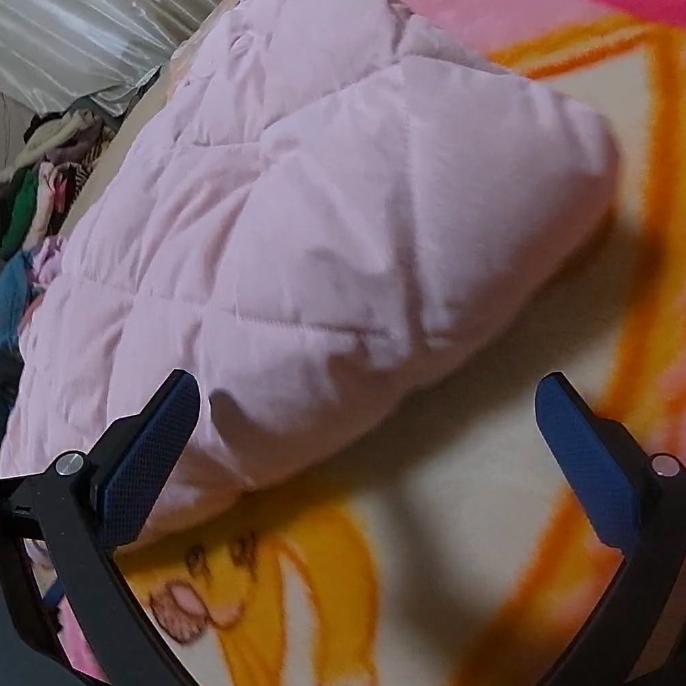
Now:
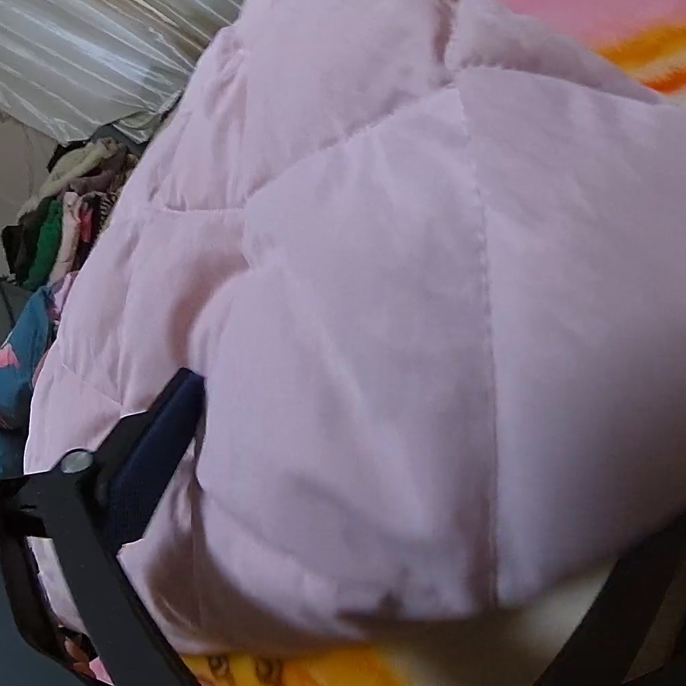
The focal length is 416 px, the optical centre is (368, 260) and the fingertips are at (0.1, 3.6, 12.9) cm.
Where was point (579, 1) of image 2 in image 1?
[513, 6]
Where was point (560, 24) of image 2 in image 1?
[492, 23]
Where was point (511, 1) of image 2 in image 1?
[460, 4]
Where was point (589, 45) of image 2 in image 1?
[499, 42]
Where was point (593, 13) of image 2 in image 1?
[520, 15]
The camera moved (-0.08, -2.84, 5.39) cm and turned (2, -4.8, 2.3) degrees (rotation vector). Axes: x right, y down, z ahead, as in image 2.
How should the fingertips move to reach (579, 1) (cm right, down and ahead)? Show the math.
Same point in image 1: (513, 6)
Lens distortion: too large to triangulate
Estimated depth: about 14.6 cm
Right of the camera: about 9.8 cm
Down from the camera: about -12.0 cm
Offset = (right, down, depth) - fingertips = (9.8, -12.0, 14.6) - (0.1, 3.6, 12.9) = (9.7, -15.6, 1.7) cm
Between the fingers? no
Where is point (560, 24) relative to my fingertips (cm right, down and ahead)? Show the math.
Same point in image 1: (492, 23)
Lens distortion: too large to triangulate
Estimated depth: about 15.1 cm
Right of the camera: about 8.7 cm
Down from the camera: about -10.7 cm
Offset = (right, down, depth) - fingertips = (8.7, -10.7, 15.1) - (0.1, 3.6, 12.9) = (8.6, -14.3, 2.2) cm
Between the fingers? no
